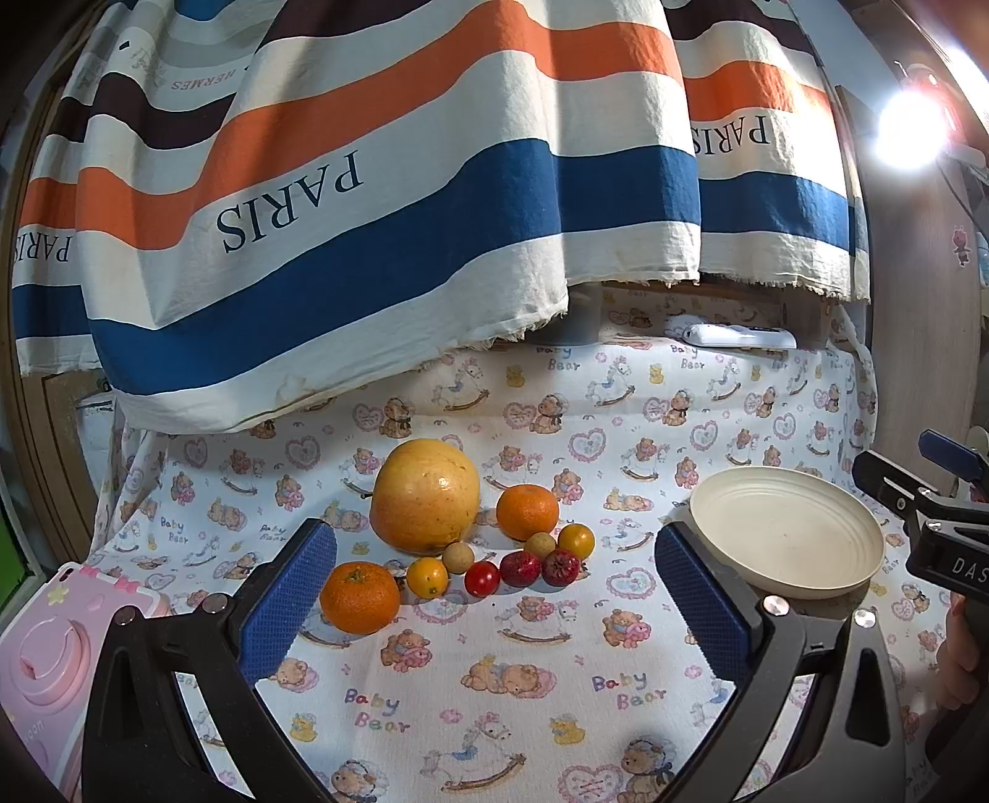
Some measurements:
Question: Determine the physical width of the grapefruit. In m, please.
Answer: That'd be about 0.074 metres.

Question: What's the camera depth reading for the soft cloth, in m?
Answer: 0.167 metres from the camera.

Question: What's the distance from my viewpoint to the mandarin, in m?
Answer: The camera is 0.189 metres from the mandarin.

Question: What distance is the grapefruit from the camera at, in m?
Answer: 0.240 metres, roughly.

